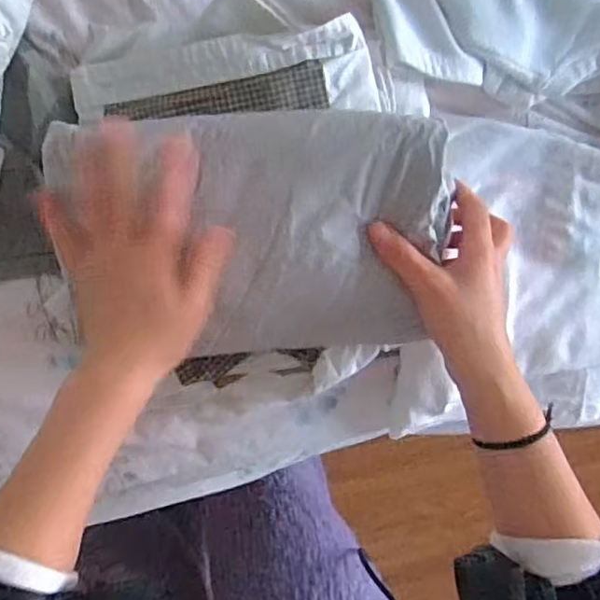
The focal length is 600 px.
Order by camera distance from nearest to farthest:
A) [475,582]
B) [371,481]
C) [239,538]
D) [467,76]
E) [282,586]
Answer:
[475,582] → [467,76] → [282,586] → [239,538] → [371,481]

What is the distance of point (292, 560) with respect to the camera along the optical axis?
0.598m

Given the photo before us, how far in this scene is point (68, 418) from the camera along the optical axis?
36.5 cm

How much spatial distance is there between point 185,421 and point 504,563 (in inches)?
9.56

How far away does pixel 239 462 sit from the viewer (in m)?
0.509

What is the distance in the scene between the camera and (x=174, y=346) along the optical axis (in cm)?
39.3

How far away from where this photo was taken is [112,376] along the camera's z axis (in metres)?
0.376

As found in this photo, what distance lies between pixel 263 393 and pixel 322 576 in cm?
20.7

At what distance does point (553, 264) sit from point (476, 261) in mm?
143

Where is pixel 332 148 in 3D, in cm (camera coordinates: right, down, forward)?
(2.2, -10.1, 38.4)

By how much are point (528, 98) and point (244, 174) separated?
0.265m

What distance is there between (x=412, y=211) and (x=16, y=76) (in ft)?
1.005

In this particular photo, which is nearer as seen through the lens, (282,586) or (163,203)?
(163,203)

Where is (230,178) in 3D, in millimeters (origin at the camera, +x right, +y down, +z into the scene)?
(-45, -82, 390)

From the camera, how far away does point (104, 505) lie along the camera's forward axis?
49.0cm

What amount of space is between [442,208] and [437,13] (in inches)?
6.21

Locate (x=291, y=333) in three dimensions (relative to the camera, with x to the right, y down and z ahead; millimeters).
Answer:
(-5, 20, 414)

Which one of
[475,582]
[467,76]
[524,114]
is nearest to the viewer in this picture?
[475,582]

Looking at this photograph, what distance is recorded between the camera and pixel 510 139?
49.2cm

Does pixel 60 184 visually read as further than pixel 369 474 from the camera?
No

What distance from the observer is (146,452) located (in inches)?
19.20

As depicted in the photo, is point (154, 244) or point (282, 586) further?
point (282, 586)

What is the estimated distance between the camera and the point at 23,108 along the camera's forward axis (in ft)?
1.428
